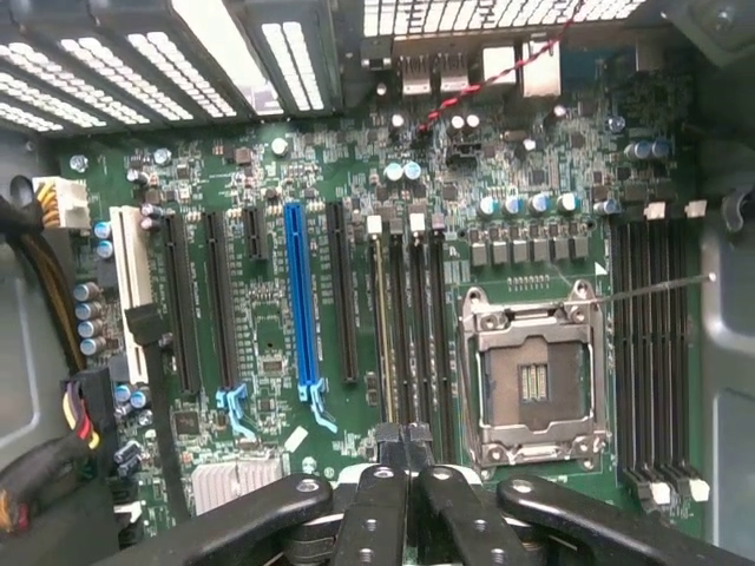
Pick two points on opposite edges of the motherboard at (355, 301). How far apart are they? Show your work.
True span ≈ 31.7 cm
Opposite edges: (77, 310), (695, 292)
Span in pixels = √((695 - 77)² + (310 - 292)²) = 618 px
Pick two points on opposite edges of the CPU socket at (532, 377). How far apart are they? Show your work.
True span ≈ 8.4 cm
Opposite edges: (531, 303), (535, 461)
Span in pixels = √((535 - 531)² + (461 - 303)²) = 158 px
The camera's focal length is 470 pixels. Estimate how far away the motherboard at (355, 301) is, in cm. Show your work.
Distance from the camera = focal length · true span / span in pixels = 470 · 31.7 / 618 = 24.1 cm
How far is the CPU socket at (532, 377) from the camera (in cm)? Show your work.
Distance from the camera = focal length · true span / span in pixels = 470 · 8.4 / 158 = 25.0 cm
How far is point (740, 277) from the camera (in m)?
0.224
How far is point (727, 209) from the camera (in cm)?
22.1
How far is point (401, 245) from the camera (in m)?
0.233
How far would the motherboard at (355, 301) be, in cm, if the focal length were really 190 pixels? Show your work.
Distance from the camera = focal length · true span / span in pixels = 190 · 31.7 / 618 = 9.7 cm
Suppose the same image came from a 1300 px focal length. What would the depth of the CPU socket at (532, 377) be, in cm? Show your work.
Distance from the camera = focal length · true span / span in pixels = 1300 · 8.4 / 158 = 69.1 cm
